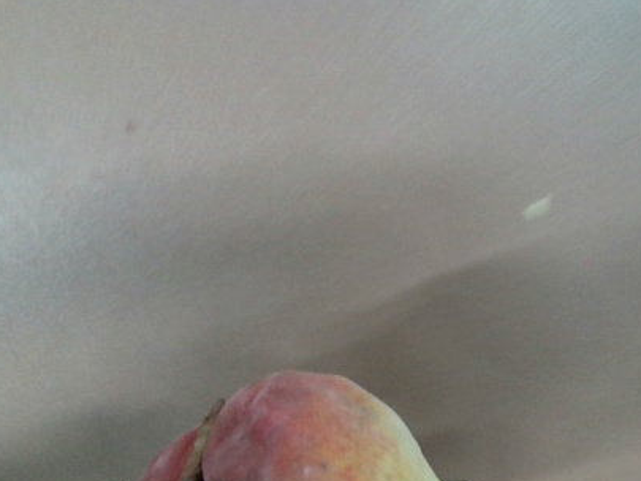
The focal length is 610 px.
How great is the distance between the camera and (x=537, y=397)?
0.616ft

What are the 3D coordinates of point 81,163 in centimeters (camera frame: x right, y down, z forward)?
(-7.5, -2.4, 19.4)

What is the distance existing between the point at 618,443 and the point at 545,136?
9.9cm

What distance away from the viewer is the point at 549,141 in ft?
0.566

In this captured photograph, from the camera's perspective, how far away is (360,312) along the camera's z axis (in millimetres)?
191

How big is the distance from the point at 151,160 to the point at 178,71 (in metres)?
0.028

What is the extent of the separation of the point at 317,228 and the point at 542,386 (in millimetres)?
85

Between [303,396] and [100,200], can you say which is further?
[100,200]

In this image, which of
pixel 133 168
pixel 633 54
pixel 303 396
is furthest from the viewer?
pixel 133 168

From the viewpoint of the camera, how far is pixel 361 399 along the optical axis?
13.5cm

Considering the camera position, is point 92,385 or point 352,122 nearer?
point 352,122

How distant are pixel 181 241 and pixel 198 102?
4.3 cm

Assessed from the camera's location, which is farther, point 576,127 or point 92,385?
point 92,385

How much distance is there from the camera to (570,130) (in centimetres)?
17.1

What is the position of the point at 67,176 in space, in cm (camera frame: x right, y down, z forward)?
(-8.0, -2.0, 19.6)

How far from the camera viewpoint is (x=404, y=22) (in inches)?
6.77

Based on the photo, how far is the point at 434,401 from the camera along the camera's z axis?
7.60 inches

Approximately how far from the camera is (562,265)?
7.04 inches

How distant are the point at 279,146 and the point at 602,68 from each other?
0.092m

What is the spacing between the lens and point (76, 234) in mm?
199

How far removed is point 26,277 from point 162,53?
0.088 metres

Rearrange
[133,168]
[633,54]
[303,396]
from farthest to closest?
[133,168] > [633,54] > [303,396]

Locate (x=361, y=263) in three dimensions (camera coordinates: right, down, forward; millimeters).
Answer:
(13, 7, 187)
